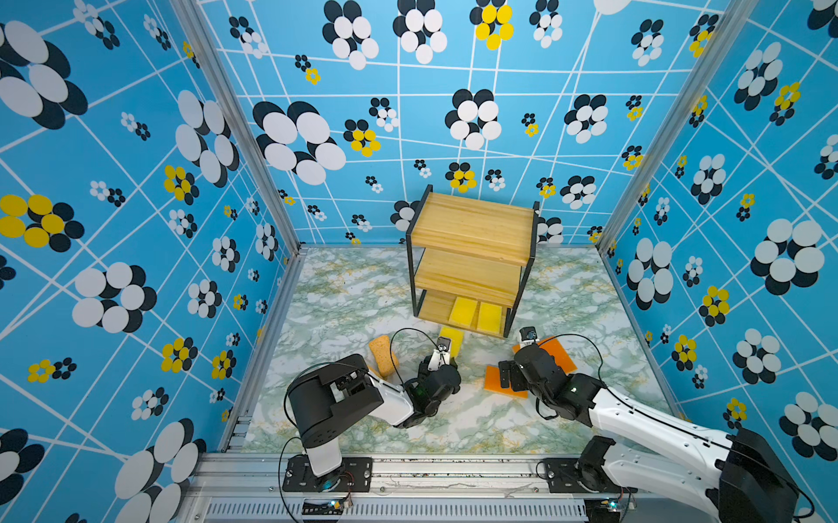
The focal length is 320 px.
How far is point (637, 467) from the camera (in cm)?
57.8
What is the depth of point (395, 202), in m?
1.13
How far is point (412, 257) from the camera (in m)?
0.80
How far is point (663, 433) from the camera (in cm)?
48.0
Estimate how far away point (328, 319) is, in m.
1.03
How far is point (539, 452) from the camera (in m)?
0.79
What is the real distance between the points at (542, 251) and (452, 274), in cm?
47.6
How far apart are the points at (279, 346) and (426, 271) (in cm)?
50.0
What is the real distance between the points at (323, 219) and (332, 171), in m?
0.21
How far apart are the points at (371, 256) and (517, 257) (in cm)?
62.1
